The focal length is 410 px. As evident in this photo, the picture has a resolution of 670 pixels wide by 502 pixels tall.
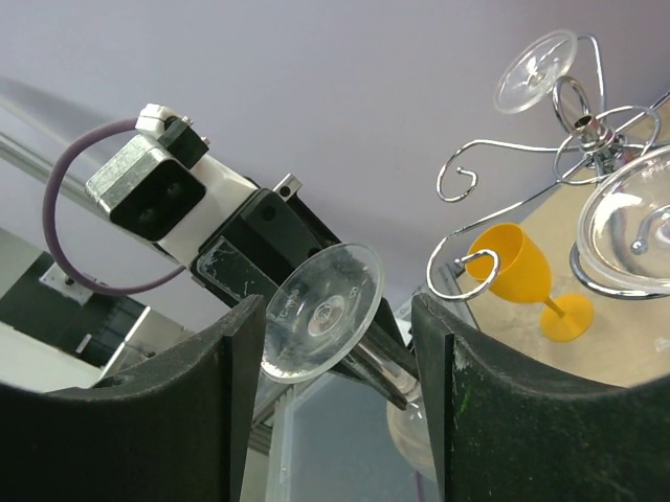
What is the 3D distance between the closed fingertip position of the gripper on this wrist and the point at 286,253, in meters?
0.071

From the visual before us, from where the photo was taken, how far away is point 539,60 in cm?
29.7

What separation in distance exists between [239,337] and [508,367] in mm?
66

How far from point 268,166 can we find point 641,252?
677 mm

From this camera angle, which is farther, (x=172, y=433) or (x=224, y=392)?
(x=224, y=392)

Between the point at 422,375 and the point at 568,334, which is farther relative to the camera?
the point at 568,334

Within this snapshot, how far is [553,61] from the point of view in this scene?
286 mm

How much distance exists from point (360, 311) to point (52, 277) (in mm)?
1192

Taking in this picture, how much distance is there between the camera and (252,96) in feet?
2.270

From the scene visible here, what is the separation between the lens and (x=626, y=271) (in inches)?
5.90

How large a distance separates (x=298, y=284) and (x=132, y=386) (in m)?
0.137

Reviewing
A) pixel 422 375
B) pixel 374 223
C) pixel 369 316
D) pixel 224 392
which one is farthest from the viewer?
pixel 374 223

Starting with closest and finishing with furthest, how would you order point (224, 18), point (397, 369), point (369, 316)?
point (369, 316), point (397, 369), point (224, 18)

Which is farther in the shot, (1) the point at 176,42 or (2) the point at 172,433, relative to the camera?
(1) the point at 176,42

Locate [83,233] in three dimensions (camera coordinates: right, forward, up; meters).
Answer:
(-0.582, 0.915, 0.051)

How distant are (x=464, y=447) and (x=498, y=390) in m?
0.027

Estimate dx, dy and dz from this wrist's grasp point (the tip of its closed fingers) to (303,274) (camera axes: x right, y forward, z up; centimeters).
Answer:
(-1.8, 5.3, 0.7)

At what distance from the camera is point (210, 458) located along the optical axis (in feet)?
0.284

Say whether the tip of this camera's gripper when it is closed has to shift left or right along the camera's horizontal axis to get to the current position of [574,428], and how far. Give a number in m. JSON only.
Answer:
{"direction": "right", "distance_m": 0.030}

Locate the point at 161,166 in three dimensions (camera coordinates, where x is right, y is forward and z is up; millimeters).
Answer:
(-84, 191, 42)

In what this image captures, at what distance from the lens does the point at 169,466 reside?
69mm

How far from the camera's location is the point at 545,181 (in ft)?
2.437

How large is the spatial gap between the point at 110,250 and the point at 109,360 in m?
0.355

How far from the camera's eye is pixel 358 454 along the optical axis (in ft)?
2.437

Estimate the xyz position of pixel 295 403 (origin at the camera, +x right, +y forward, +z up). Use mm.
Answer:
(-116, 1031, -369)

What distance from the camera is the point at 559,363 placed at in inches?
20.91

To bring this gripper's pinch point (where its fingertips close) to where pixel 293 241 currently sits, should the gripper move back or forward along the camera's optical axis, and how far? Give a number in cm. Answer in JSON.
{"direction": "forward", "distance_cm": 6.4}
